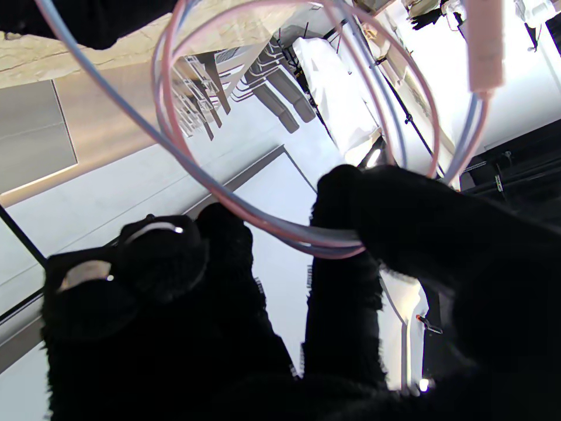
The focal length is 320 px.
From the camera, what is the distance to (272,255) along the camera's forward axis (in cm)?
83.4

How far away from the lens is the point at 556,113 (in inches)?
159.28

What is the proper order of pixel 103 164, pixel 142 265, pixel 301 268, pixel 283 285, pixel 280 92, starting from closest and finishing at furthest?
pixel 142 265
pixel 103 164
pixel 283 285
pixel 301 268
pixel 280 92

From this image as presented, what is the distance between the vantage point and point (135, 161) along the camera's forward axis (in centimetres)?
58.4

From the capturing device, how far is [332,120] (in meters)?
4.279

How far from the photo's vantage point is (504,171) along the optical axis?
430.6cm

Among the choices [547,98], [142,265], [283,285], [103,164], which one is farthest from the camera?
[547,98]

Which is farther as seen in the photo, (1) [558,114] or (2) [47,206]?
(1) [558,114]

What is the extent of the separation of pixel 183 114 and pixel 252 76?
1.412 feet

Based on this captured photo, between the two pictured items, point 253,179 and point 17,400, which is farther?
point 253,179

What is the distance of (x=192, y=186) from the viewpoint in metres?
0.679

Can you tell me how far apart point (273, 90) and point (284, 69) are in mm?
109

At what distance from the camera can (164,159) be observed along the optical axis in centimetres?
64.3

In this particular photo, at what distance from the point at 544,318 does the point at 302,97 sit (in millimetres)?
1263

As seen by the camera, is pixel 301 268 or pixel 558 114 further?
pixel 558 114

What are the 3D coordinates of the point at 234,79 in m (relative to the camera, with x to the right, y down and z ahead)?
(-0.153, -0.428, 1.034)

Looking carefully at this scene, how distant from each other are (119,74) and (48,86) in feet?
0.431

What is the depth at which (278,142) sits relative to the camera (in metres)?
1.084

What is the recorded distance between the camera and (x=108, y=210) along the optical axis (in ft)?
1.682

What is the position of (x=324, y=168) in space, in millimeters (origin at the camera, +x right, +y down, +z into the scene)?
(164, -163, 1251)

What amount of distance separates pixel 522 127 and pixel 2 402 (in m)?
5.348

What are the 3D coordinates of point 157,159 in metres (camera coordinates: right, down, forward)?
(-0.251, -0.104, 0.627)

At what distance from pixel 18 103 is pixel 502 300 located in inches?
23.11
